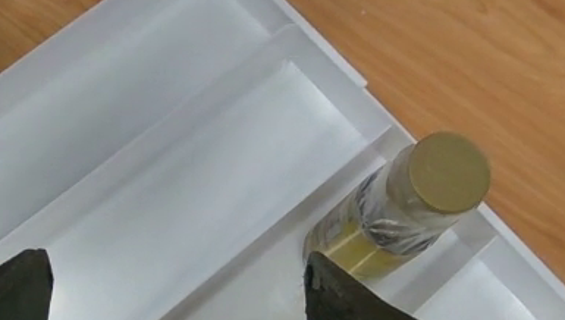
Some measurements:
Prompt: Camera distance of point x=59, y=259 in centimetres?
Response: 33.5 cm

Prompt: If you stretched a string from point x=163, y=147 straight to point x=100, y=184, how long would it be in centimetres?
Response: 4.3 cm

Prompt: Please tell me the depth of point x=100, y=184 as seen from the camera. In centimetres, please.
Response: 34.1 cm

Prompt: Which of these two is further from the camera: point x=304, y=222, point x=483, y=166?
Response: point x=304, y=222

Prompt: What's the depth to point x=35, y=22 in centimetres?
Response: 38.3 cm

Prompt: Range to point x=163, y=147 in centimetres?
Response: 36.0 cm

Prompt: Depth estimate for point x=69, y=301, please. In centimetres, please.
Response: 32.8 cm

